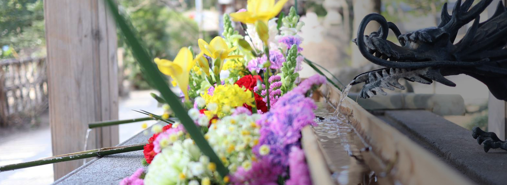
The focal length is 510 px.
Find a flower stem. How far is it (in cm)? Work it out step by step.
Position in the image: (267, 74)
Edges: (266, 43), (267, 110)
Size in the image = √((267 − 266)² + (110 − 43)²) = 67 px
Physical size ≈ 9.9 cm
Distance = focal length × physical size / size in the image = 510 × 9.9 / 67 = 75.4 cm
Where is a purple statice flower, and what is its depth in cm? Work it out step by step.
Position in the image: (285, 125)
Edges: (268, 155), (303, 95)
Size in the image = √((303 − 268)² + (155 − 95)²) = 69 px
Physical size ≈ 8.4 cm
Distance = focal length × physical size / size in the image = 510 × 8.4 / 69 = 62.1 cm
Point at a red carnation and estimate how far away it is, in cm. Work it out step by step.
Position in the image: (150, 145)
Edges: (146, 161), (169, 124)
Size in the image = √((169 − 146)² + (161 − 124)²) = 44 px
Physical size ≈ 6.9 cm
Distance = focal length × physical size / size in the image = 510 × 6.9 / 44 = 80.0 cm
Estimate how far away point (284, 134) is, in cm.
61.5
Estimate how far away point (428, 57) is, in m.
0.795
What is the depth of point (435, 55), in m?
0.797
